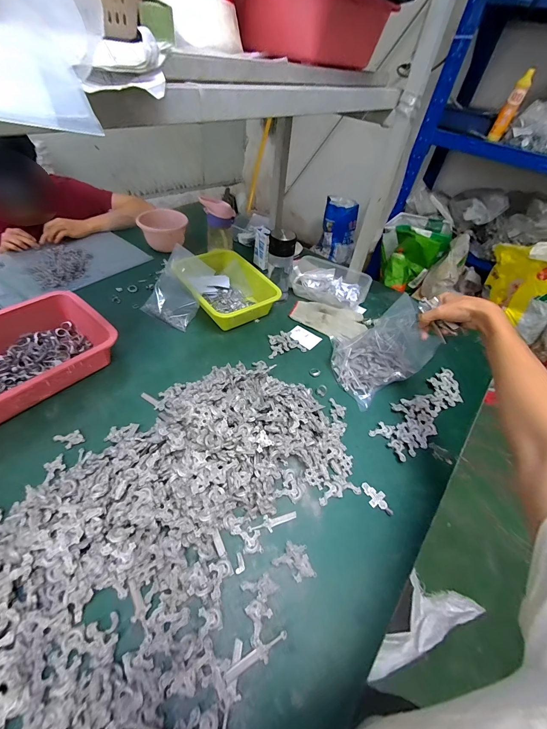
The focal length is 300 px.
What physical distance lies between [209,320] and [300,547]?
517mm

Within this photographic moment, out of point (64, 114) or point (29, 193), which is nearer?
point (64, 114)

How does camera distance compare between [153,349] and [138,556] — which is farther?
[153,349]

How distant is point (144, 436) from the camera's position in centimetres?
50.7

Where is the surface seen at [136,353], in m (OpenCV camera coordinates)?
(-0.300, -0.025, 0.645)

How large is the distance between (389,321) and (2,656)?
31.07 inches

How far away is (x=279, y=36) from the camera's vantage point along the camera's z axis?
473 millimetres

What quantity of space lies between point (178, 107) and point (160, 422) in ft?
1.467

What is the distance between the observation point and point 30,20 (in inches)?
8.01

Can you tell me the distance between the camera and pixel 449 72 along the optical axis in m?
1.398

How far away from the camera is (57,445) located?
49.0cm

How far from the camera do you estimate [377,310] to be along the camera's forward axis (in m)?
0.853

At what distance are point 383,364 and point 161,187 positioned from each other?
6.901ft

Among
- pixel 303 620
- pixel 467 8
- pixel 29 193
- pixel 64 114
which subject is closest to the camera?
pixel 64 114

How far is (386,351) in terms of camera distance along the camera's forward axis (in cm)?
64.9

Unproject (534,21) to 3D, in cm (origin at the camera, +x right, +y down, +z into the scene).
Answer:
(132.5, -174.1, 149.0)

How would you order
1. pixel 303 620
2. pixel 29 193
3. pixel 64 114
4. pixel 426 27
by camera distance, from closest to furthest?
pixel 64 114, pixel 303 620, pixel 426 27, pixel 29 193

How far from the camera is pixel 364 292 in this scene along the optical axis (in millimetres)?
846

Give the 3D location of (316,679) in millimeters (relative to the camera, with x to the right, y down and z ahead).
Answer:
(50, 365, 348)

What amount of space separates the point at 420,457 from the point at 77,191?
4.206 ft

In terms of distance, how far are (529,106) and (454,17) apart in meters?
0.545

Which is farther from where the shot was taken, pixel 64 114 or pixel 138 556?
pixel 138 556

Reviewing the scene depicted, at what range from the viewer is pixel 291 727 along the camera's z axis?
321 millimetres
